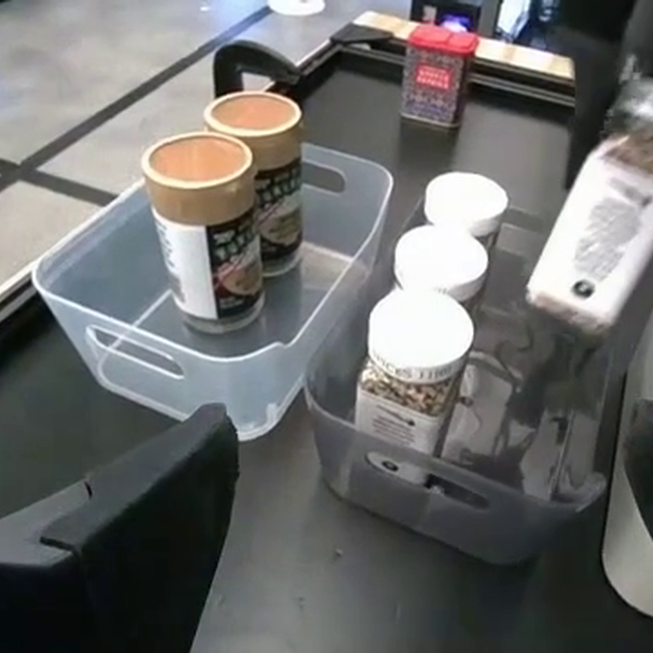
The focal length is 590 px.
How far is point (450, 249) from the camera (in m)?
0.286
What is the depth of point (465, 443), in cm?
34.3
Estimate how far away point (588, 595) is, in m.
0.290
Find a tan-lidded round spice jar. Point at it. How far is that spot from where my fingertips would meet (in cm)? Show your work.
Where the fingertips would meet: at (431, 434), depth ≈ 11.0 cm
Tan-lidded round spice jar: at (196, 164), depth ≈ 32.7 cm
Ahead = object depth - fingertip depth = 32.7 - 11.0 = 21.7 cm
Right of the fingertips ≈ -11.1 cm
Down from the fingertips ≈ -11.3 cm
Straight-line distance = √(ahead² + right² + down²) = √(21.7² + (-11.1)² + (-11.3)²) = 26.9 cm
